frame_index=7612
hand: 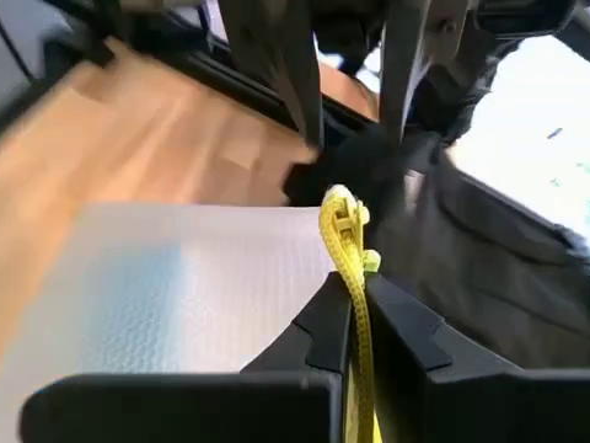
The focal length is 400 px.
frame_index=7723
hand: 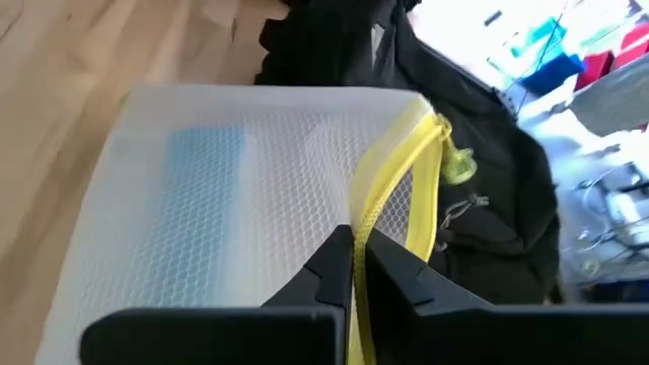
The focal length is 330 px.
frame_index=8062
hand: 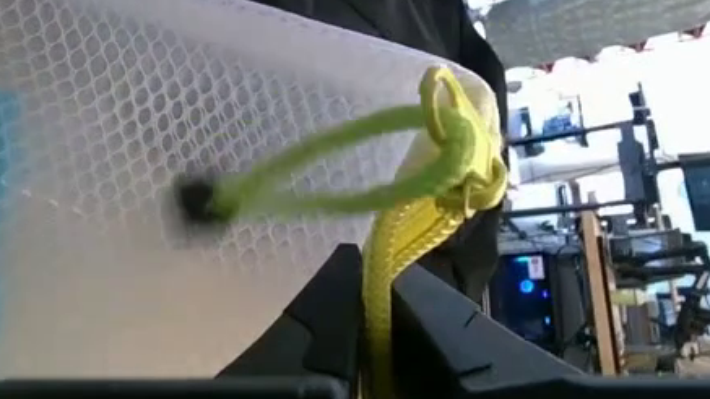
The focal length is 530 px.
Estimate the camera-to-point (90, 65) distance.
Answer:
The distance from the camera to point (90, 65) is 0.163 m.
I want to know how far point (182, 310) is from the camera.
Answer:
The distance from the camera to point (182, 310) is 0.171 m.
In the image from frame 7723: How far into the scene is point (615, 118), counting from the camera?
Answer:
The depth of point (615, 118) is 3.009 m.
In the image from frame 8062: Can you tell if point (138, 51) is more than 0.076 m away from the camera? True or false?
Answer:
true
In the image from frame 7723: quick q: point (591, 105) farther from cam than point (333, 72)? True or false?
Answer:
true
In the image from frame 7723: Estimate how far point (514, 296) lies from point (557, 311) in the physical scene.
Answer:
Measured in 3D, the distance from point (557, 311) to point (514, 296) is 0.410 m.
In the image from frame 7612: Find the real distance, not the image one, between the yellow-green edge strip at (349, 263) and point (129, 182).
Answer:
The 3D distance between the yellow-green edge strip at (349, 263) and point (129, 182) comes to 0.295 m.
